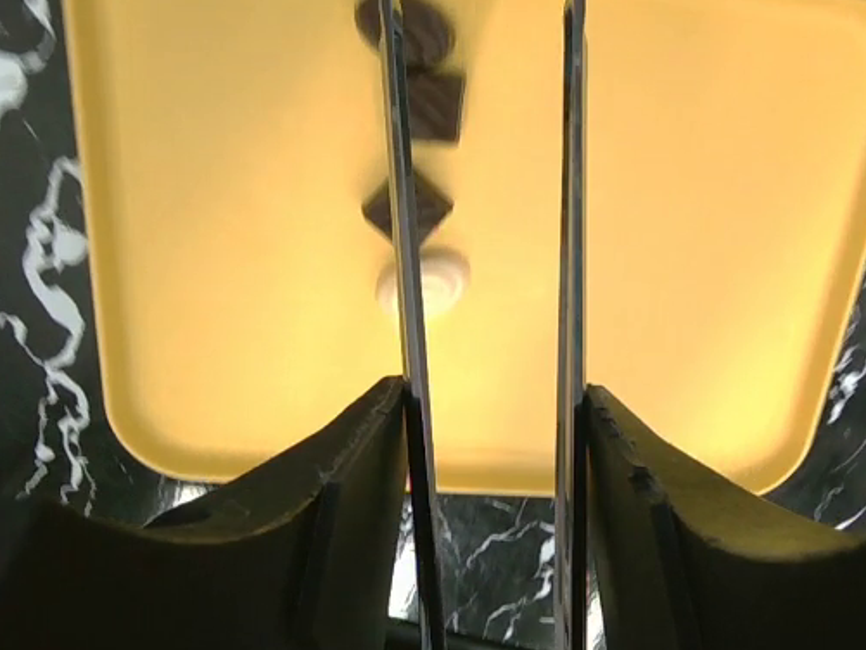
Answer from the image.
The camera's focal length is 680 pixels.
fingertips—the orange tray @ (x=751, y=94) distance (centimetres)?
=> The gap is 18.1 cm.
